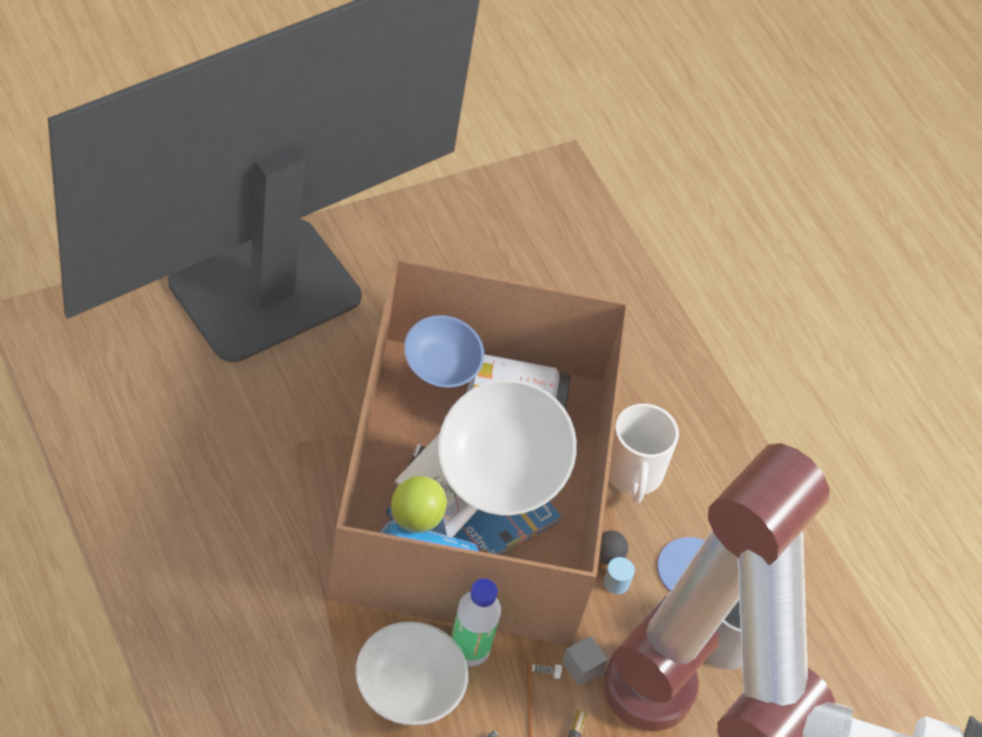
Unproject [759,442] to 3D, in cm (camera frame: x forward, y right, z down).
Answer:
(252.5, 35.2, 9.8)

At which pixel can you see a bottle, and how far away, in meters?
[477,621], 2.199 meters

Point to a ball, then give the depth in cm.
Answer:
(612, 546), 235.7 cm

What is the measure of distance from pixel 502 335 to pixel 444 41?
388mm

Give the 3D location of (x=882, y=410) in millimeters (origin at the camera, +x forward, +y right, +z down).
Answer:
(3717, 758, 81)

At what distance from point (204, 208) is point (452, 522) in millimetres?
485

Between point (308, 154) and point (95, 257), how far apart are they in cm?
29.5

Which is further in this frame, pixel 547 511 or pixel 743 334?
pixel 743 334

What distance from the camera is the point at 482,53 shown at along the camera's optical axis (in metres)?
4.133

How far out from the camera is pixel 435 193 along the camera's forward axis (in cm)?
270.2

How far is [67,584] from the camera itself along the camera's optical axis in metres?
3.278

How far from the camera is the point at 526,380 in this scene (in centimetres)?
242.1

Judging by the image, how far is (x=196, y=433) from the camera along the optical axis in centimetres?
242.2

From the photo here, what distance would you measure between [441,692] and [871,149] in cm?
222.7

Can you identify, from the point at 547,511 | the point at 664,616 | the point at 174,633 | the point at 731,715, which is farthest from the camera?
the point at 547,511

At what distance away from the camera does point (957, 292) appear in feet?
12.845

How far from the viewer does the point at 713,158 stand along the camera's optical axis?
4.042 meters

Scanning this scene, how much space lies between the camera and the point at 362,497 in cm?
239.5

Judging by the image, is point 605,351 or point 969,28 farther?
point 969,28
